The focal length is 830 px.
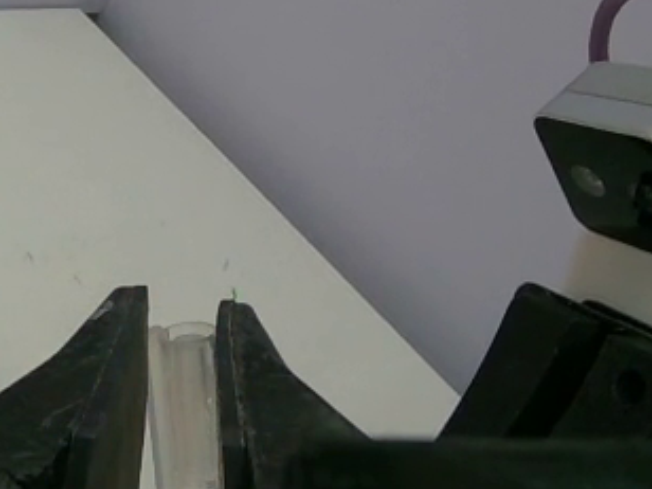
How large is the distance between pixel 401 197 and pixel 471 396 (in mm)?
591

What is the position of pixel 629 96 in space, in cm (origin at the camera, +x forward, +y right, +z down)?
(19.8, 6.8, -3.4)

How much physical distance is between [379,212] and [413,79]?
13.1 centimetres

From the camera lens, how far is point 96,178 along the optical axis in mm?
691

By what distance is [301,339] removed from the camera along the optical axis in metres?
0.695

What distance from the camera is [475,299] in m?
0.785

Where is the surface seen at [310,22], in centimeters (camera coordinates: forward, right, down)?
(79.7, -1.6, -21.3)

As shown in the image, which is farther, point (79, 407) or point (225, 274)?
point (225, 274)

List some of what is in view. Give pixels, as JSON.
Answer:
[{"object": "clear cap", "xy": [183, 411]}]

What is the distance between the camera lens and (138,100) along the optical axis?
2.694ft

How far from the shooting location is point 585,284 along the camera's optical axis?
22.7cm

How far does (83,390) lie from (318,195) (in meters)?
0.747

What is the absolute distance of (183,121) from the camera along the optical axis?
84.1 cm

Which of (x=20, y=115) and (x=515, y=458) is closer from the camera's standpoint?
(x=515, y=458)

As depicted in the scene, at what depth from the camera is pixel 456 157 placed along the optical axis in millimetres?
759

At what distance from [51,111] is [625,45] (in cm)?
48.0

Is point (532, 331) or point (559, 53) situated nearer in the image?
point (532, 331)

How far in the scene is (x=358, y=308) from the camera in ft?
2.553
